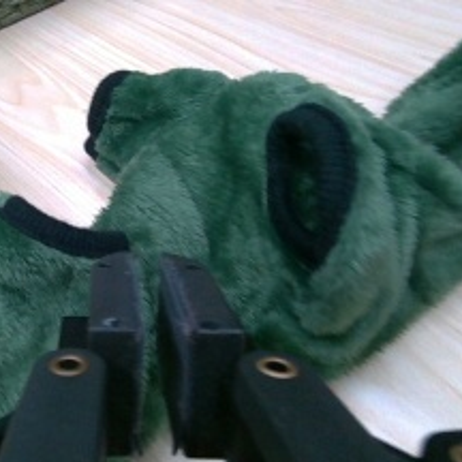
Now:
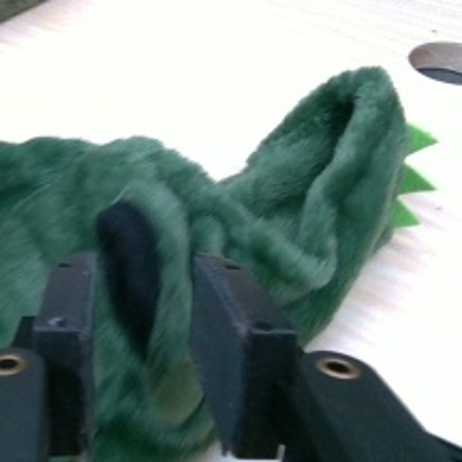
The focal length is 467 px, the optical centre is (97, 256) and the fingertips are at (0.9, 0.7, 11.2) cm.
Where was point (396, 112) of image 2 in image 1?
out of view
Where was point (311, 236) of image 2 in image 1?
out of view
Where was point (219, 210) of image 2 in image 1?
[382, 135]
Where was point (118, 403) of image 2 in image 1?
[264, 314]
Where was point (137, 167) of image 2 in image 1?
[286, 97]
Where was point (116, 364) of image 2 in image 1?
[265, 275]
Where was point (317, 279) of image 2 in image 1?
out of view
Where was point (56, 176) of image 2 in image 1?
[195, 106]
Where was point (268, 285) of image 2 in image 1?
[431, 212]
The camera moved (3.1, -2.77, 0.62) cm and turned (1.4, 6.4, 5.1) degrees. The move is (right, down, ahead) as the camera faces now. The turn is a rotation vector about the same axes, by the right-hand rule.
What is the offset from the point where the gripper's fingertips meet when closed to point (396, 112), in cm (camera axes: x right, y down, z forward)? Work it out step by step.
In image 1: out of view, so can't triangulate
Estimated depth ~ 16.6 cm
Right of the camera ~ 10.8 cm
Down from the camera ~ -5.2 cm
Offset = (right, down, depth) - fingertips = (10.8, -5.2, 16.6) - (0.9, 0.7, 11.2) = (9.9, -5.9, 5.4) cm
Between the fingers? no
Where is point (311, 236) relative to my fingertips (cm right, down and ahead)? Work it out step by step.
In image 1: out of view, so can't triangulate
Estimated depth ~ 15.6 cm
Right of the camera = (x - centre x) * depth / focal length = (311 - 97) * 15.6 / 467 = 7.1 cm
Down from the camera = (y - centre y) * depth / focal length = (236 - 256) * 15.6 / 467 = -0.7 cm
Offset = (right, down, depth) - fingertips = (7.1, -0.7, 15.6) - (0.9, 0.7, 11.2) = (6.2, -1.4, 4.4) cm
Between the fingers? no
